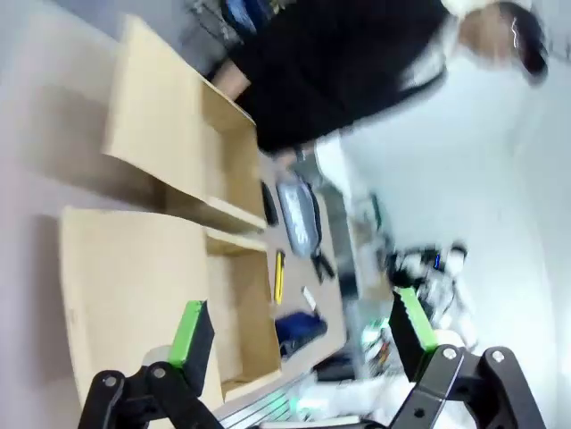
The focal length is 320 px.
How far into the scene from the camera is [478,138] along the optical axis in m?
2.970

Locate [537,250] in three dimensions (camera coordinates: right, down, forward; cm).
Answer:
(244.9, 30.5, 245.8)

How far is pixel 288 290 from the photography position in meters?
0.829

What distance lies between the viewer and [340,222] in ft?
6.566

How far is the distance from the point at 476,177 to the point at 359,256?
197.6 cm

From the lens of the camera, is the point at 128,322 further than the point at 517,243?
No

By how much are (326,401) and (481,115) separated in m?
2.973

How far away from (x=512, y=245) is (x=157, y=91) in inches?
130.34

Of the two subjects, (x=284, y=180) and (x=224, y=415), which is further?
(x=284, y=180)

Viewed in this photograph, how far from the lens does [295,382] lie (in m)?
1.002

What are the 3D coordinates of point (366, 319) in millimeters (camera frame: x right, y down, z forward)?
(521, 644, 1975)

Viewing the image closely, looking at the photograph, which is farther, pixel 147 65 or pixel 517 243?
pixel 517 243

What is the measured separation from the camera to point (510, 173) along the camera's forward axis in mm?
2815

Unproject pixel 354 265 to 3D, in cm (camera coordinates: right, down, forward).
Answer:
(41.8, 28.1, 191.0)

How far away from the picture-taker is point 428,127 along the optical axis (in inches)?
114.79

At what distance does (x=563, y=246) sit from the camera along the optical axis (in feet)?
6.763

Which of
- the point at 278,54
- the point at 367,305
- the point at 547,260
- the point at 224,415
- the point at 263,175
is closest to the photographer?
the point at 224,415

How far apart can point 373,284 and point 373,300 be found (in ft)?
0.376

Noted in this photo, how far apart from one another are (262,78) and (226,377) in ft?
2.266

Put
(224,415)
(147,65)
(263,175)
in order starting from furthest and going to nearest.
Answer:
(263,175), (224,415), (147,65)

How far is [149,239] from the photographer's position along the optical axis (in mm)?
346

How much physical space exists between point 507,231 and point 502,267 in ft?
1.189

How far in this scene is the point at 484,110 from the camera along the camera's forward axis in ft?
8.574
